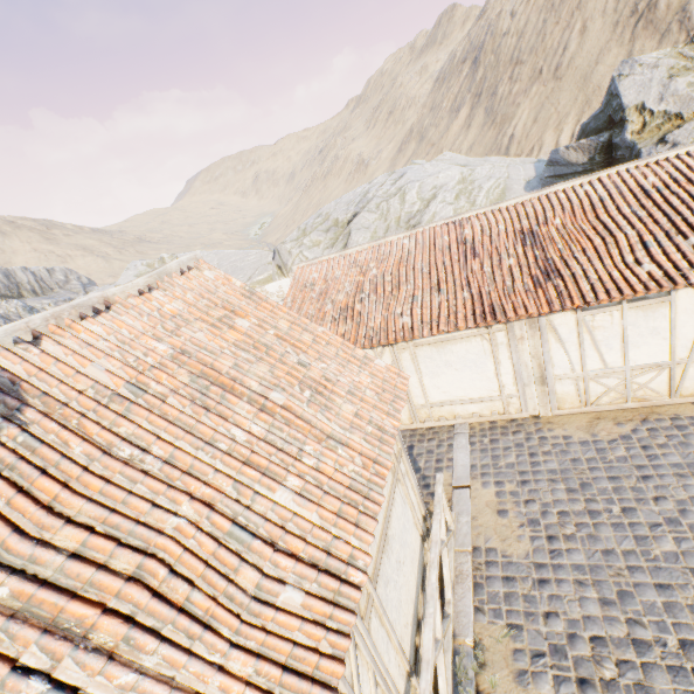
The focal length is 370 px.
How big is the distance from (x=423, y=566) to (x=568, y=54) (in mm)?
47305

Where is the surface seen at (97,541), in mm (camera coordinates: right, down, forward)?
(-1893, 1476, 2849)

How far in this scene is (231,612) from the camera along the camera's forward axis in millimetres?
2866

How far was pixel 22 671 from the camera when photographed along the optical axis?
2217mm

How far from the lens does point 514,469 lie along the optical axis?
7.77 m

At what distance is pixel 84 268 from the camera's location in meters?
71.8

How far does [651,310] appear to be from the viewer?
23.6ft

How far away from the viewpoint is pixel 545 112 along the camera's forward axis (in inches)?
1374

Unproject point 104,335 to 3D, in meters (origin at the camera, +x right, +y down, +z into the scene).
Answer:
(-2.87, -0.13, 4.45)

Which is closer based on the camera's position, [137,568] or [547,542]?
[137,568]

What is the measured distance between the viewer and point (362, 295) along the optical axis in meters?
9.49

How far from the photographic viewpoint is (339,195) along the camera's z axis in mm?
74652

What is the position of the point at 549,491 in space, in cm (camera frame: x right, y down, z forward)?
(384, 273, 704)

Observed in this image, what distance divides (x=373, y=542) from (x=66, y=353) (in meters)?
3.93

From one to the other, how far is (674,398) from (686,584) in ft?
13.6

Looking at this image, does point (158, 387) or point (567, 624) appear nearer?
point (158, 387)

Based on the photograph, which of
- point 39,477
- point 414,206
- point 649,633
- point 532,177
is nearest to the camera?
point 39,477

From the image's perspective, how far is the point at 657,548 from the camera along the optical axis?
559 centimetres

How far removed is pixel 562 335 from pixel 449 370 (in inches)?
98.8

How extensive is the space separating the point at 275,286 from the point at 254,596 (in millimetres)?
18382

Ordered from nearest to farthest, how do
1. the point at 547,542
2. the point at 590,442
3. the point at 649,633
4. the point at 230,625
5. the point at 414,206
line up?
1. the point at 230,625
2. the point at 649,633
3. the point at 547,542
4. the point at 590,442
5. the point at 414,206

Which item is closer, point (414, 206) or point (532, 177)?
point (414, 206)

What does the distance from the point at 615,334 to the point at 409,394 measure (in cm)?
458
